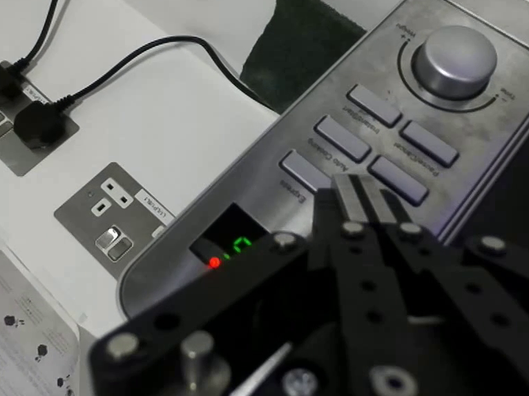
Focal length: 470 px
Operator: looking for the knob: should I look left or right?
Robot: right
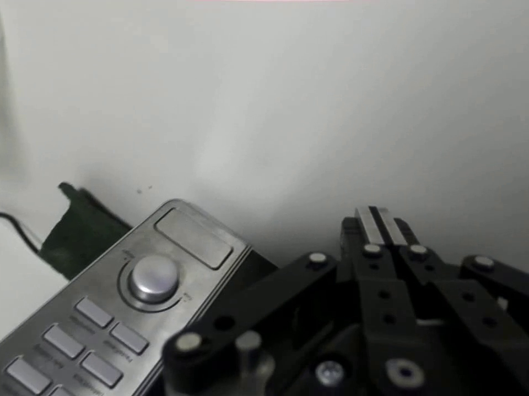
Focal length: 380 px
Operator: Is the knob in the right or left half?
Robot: left
